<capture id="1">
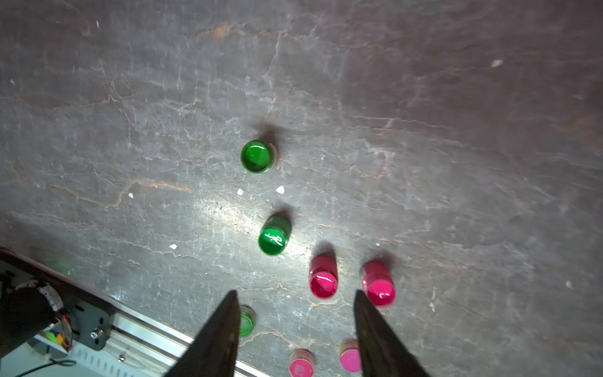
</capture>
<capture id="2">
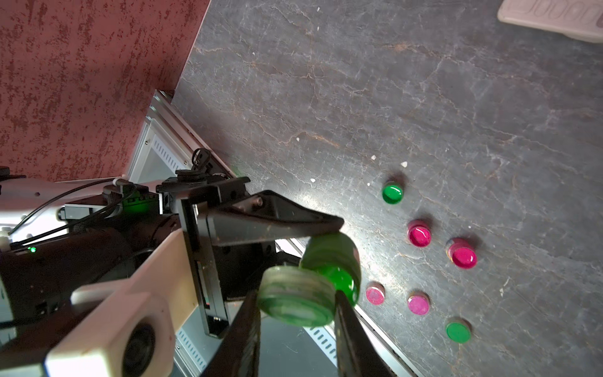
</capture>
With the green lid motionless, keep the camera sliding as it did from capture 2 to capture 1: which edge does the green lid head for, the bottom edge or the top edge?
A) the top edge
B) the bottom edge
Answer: A
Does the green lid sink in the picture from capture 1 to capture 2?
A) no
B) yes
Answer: B
